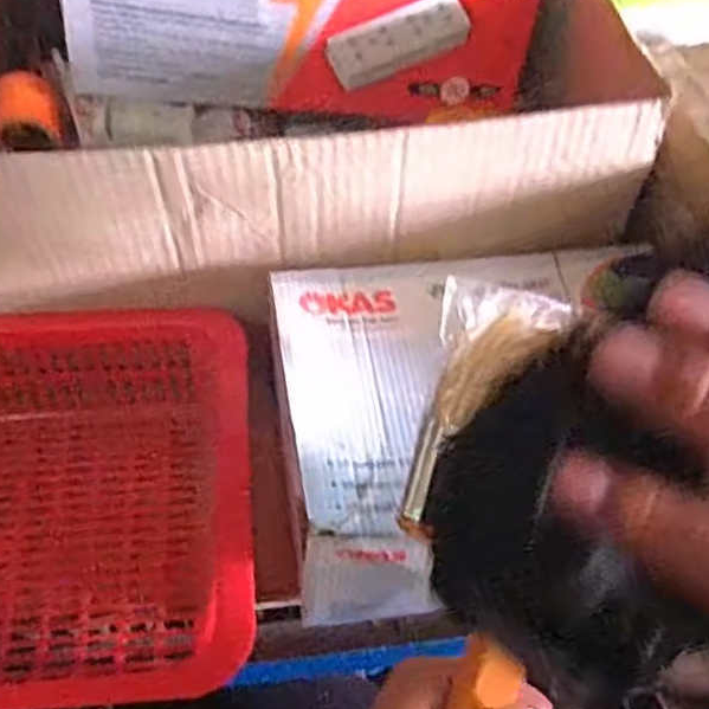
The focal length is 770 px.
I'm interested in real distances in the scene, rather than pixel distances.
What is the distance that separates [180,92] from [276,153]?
0.146 m

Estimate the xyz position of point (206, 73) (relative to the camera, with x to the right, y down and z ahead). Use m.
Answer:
(-0.083, -0.152, 0.451)

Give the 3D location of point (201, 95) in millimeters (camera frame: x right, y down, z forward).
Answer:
(-87, -144, 460)

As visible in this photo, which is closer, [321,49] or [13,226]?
[13,226]

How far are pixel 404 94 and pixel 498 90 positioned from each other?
56 millimetres

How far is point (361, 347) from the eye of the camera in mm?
360

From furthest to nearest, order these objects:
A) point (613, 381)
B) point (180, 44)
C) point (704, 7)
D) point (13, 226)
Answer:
1. point (704, 7)
2. point (180, 44)
3. point (13, 226)
4. point (613, 381)

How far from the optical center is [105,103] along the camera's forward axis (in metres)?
0.457

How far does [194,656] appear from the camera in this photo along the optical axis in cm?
34.8

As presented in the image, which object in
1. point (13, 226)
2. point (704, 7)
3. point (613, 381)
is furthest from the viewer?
point (704, 7)

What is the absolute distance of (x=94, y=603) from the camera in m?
0.368

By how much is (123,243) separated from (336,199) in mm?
104

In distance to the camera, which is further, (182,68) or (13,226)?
(182,68)

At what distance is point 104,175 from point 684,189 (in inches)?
10.57

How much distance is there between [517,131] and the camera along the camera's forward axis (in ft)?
1.177

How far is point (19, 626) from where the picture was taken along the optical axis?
35.7 cm

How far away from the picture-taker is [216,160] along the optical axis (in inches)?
13.50

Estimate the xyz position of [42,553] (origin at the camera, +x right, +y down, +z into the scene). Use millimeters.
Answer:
(-162, 104, 386)

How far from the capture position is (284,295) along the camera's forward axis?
1.216 ft

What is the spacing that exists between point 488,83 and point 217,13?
0.522 feet

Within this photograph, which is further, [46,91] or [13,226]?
[46,91]

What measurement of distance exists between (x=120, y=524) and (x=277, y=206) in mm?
185

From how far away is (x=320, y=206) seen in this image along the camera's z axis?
368 millimetres
